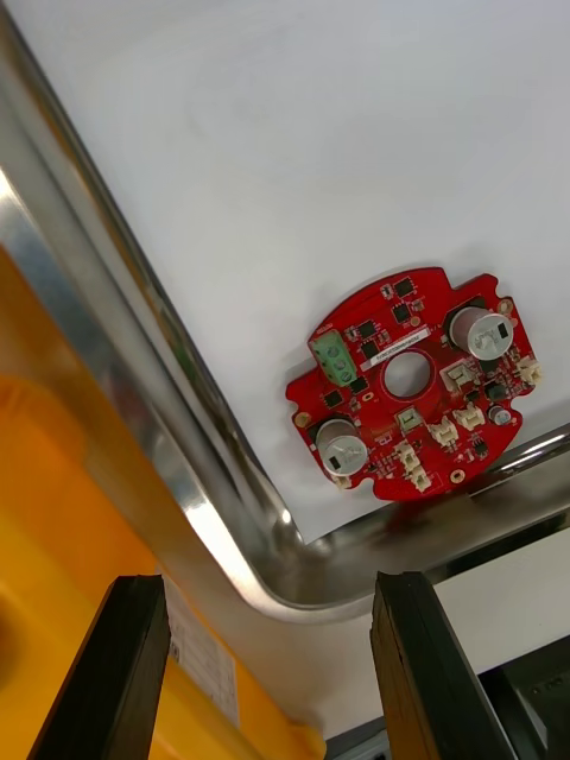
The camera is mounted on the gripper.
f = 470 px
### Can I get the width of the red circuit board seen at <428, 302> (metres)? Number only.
0.091

